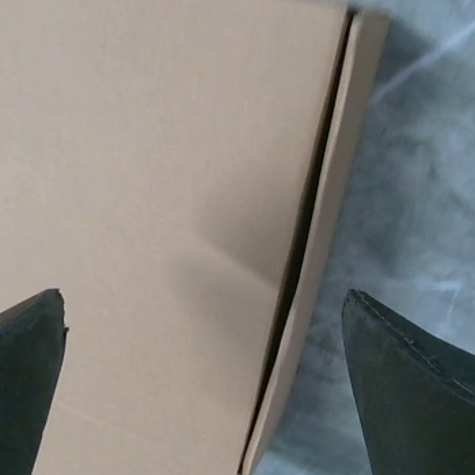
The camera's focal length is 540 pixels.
Prompt: What lateral offset do the fingertips have to make up to be aligned with the cardboard at x=18, y=121?
Response: Left: 2.7 in

Prompt: Depth to the cardboard at x=18, y=121, please.
Response: ~7.7 in

